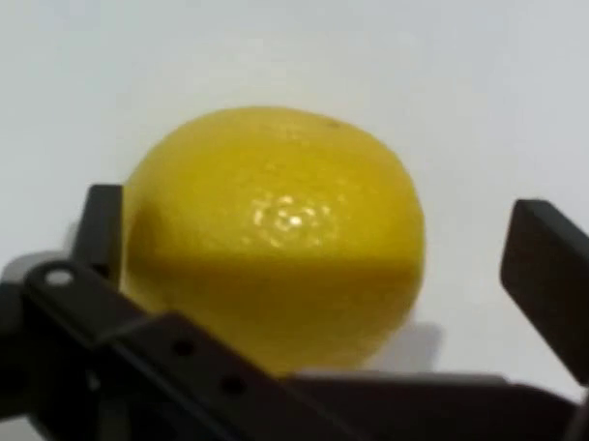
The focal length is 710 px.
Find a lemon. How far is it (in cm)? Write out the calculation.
Position in the image: (272, 219)
Edge pixels: (141, 160), (414, 302)
Size in the image = √((414 - 141)² + (302 - 160)²) = 308 px
Actual size ≈ 7.2 cm
Depth = focal length · actual size / size in the image = 710 · 7.2 / 308 = 16.6 cm
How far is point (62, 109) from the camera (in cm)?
19.7
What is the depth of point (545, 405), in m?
0.09
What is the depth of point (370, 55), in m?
0.19
